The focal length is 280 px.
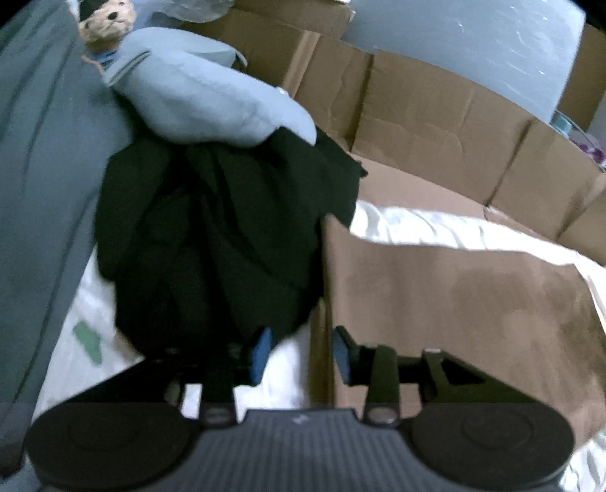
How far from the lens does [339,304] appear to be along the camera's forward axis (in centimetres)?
24.1

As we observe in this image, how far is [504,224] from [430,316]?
33.5 cm

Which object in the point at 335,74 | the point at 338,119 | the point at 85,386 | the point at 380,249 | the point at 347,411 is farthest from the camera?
the point at 338,119

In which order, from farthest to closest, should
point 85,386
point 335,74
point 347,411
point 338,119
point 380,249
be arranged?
point 338,119 > point 335,74 > point 380,249 > point 85,386 > point 347,411

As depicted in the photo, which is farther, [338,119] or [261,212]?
[338,119]

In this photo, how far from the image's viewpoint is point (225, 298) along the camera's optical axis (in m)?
0.228

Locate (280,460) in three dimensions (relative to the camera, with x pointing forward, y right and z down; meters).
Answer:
(0.045, -0.005, 0.038)

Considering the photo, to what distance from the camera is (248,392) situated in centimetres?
21.8

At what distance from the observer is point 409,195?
1.483ft

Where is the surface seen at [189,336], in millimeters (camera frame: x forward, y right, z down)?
(228, -104, 63)

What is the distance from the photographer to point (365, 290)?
277 millimetres

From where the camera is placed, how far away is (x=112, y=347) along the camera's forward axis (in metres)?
0.223

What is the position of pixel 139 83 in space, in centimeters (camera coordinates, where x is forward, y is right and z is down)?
(18.3, -15.5, -17.0)

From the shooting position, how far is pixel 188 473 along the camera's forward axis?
0.039 metres

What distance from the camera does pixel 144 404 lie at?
58 millimetres

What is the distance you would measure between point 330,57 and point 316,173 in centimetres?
27.9

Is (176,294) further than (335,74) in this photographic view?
No

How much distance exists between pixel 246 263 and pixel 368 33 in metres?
0.420

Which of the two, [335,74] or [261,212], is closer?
[261,212]

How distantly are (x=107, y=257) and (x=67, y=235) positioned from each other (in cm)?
5.2

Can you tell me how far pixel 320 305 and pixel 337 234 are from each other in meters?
0.073

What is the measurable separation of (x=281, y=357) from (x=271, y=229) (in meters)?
0.115

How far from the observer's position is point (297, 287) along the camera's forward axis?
256 millimetres
